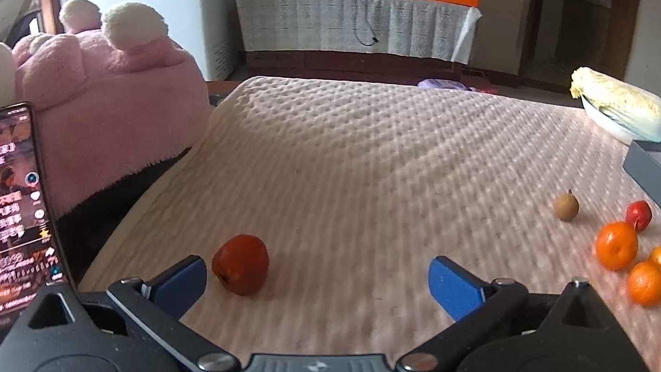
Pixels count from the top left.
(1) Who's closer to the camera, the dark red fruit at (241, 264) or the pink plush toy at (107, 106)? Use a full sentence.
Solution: For the dark red fruit at (241, 264) versus the pink plush toy at (107, 106), closer to the camera is the dark red fruit.
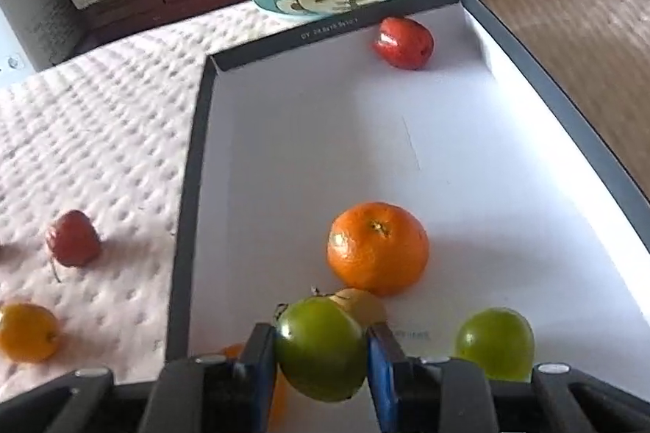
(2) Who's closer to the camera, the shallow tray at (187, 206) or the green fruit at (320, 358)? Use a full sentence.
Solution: For the shallow tray at (187, 206) versus the green fruit at (320, 358), closer to the camera is the green fruit.
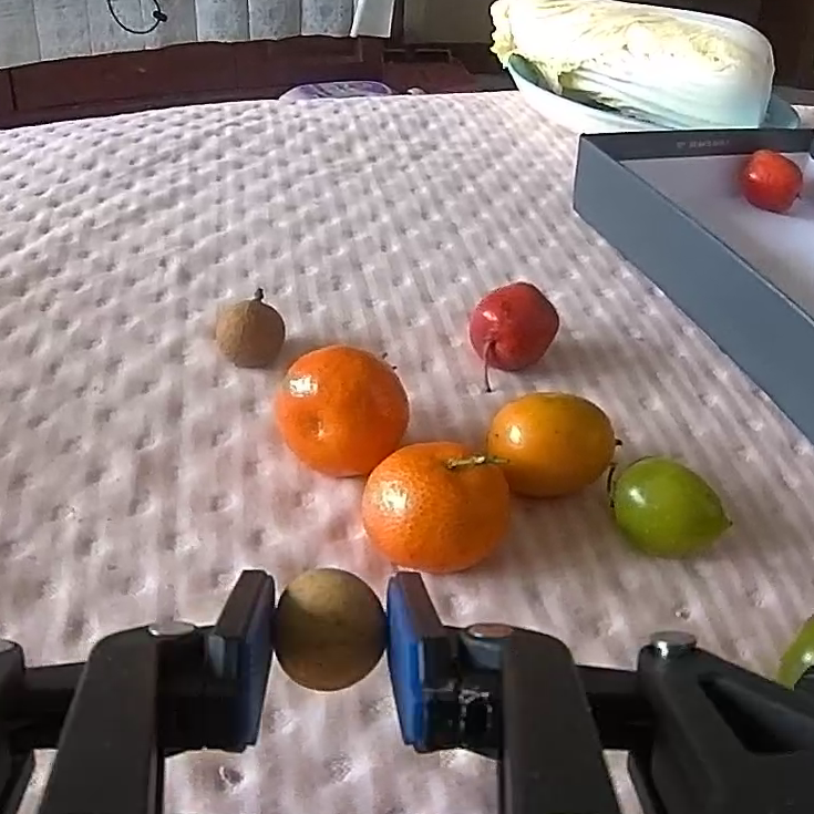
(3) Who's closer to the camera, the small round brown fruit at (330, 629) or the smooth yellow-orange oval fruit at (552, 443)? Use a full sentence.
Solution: For the small round brown fruit at (330, 629) versus the smooth yellow-orange oval fruit at (552, 443), closer to the camera is the small round brown fruit.
